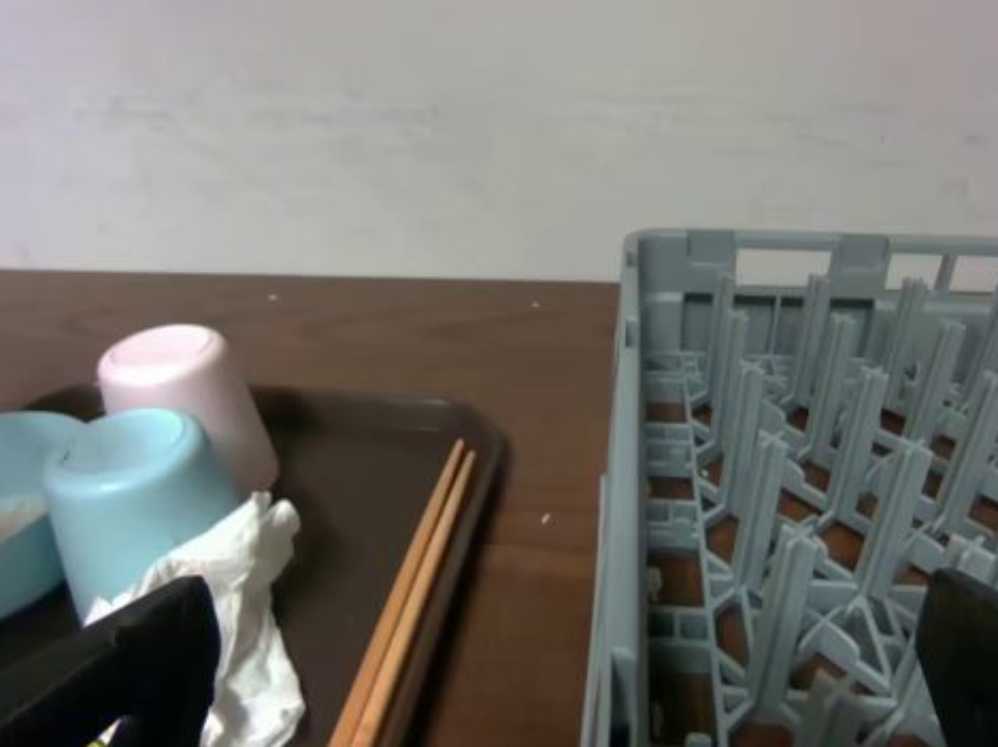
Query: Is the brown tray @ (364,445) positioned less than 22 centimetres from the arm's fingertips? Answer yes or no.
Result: no
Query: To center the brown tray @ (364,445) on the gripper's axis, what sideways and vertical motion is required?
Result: left by 12.0 centimetres, then down by 13.0 centimetres
